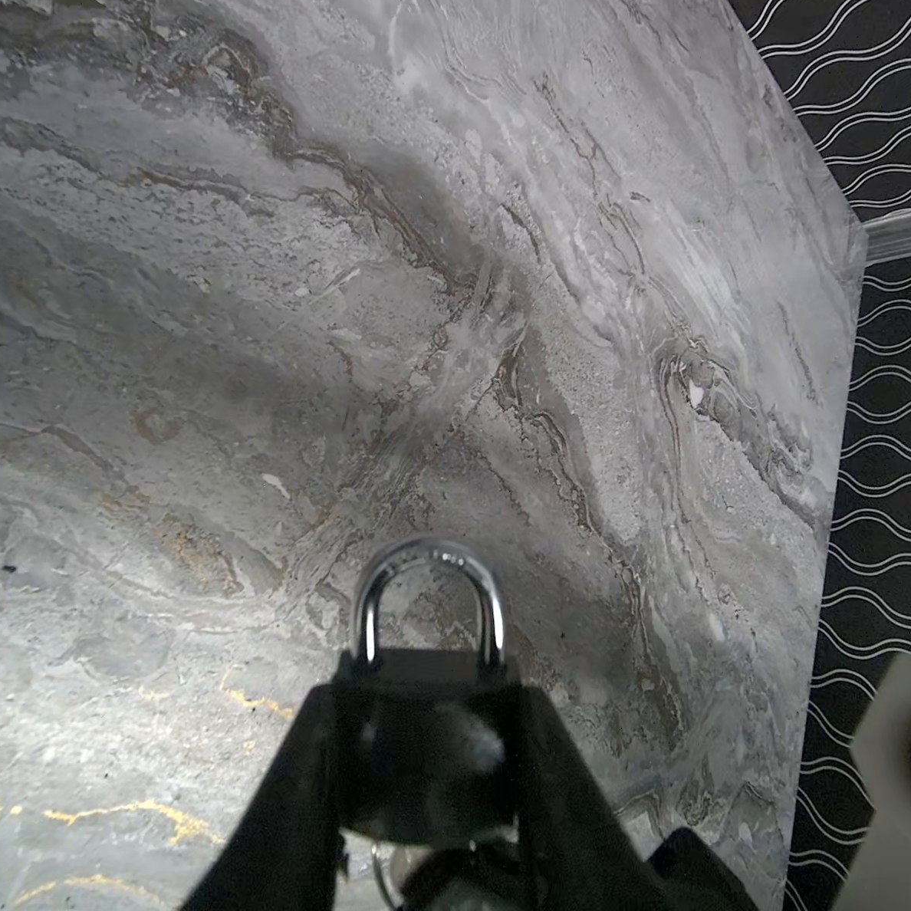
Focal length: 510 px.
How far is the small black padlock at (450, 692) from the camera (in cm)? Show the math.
Actual size ≈ 3.1 cm
Endpoints: (334, 692), (520, 692)
Apparent size = 520 - 334 = 186 px
Depth = focal length * actual size / apparent size = 510 * 3.1 / 186 = 8.5 cm
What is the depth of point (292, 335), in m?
0.223
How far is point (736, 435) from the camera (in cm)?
43.6
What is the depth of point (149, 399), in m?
0.192
